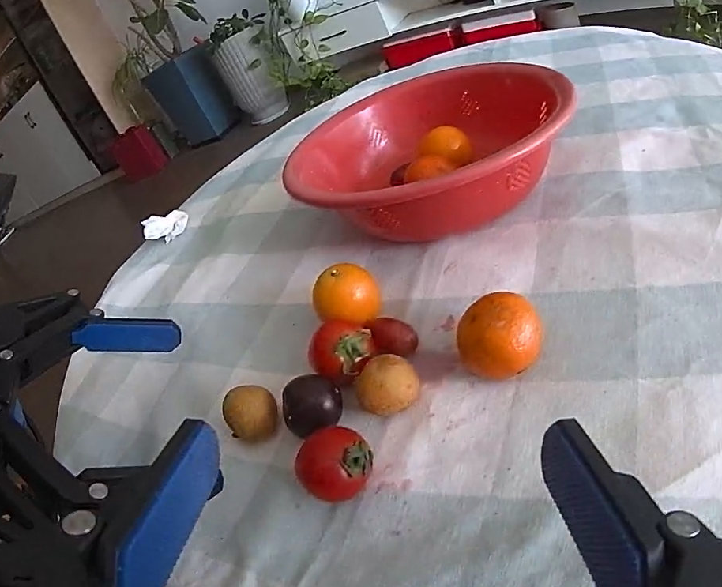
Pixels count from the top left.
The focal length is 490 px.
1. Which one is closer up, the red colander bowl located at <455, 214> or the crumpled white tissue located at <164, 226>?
red colander bowl
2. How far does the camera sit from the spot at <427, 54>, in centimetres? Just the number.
205.8
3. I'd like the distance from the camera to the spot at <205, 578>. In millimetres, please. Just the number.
178
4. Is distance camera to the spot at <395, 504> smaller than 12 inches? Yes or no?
Yes.
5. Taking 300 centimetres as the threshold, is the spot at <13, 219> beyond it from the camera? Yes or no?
Yes.
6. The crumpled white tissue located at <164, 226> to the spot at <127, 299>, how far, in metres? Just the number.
0.087
